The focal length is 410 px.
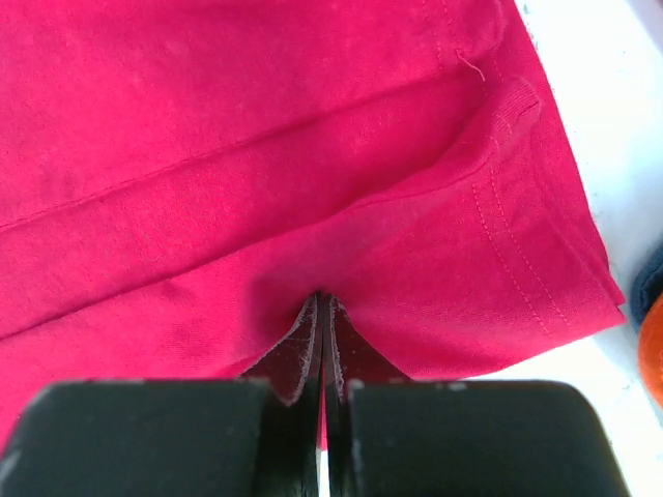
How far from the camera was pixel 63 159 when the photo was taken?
13.7 centimetres

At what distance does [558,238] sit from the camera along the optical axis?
143 millimetres

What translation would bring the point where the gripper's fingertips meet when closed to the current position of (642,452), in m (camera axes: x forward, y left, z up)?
(0.016, -0.131, -0.063)

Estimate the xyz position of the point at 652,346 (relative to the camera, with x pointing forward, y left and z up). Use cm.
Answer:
(13.3, -10.7, -3.2)

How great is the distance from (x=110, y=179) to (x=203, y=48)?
0.179ft

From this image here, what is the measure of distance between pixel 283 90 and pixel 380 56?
0.113 feet

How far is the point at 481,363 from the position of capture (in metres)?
0.152

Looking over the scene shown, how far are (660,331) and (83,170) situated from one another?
201 mm

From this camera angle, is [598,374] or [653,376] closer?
[653,376]

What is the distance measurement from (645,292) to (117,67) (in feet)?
0.651

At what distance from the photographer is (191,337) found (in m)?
0.145

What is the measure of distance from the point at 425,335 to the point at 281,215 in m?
0.068

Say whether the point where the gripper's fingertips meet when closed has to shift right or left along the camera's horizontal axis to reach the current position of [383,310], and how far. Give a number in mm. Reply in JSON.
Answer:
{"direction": "right", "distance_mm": 21}

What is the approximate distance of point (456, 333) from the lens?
0.147m

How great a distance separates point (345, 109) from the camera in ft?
0.453

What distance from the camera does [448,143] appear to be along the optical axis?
140 mm

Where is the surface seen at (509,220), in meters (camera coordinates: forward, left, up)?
(0.142, -0.063, 0.010)

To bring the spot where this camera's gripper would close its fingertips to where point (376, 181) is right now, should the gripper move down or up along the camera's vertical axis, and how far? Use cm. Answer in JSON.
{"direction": "up", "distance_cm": 4.4}

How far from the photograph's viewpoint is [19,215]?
0.452 ft

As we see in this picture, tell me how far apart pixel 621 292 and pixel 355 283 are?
9.7 centimetres

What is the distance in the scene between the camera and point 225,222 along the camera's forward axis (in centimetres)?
14.2

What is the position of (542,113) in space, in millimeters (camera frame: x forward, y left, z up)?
(138, -73, 47)

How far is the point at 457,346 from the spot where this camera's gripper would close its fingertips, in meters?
0.052

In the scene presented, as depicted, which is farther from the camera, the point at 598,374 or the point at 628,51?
the point at 598,374

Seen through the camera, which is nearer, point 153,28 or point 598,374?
point 153,28
